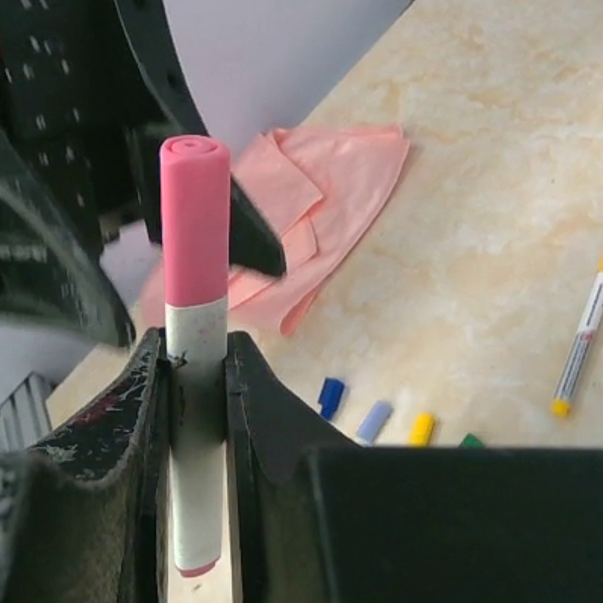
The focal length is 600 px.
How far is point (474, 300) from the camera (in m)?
0.444
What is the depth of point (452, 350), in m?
0.433
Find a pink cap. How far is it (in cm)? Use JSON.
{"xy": [196, 164], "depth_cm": 9.9}
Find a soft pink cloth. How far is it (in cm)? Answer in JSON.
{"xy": [320, 184], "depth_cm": 63.1}
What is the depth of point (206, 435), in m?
0.127
